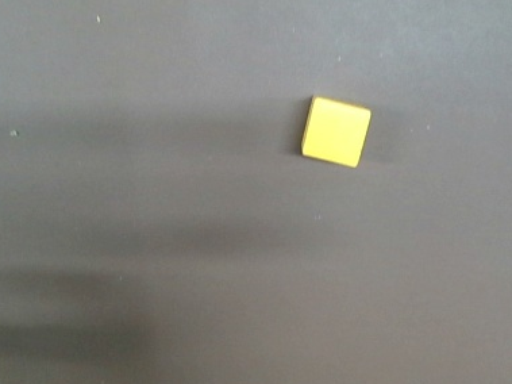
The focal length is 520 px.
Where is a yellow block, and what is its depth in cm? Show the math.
Position in the image: (337, 125)
Opposite edges: (307, 125), (363, 139)
Apparent size = sqrt((363 - 307)^2 + (139 - 125)^2) = 58 px
Physical size: about 5.0 cm
Depth = focal length * physical size / apparent size = 520 * 5.0 / 58 = 44.8 cm
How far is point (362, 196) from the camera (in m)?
0.516
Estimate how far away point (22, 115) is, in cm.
48.7
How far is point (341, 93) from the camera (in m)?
0.487
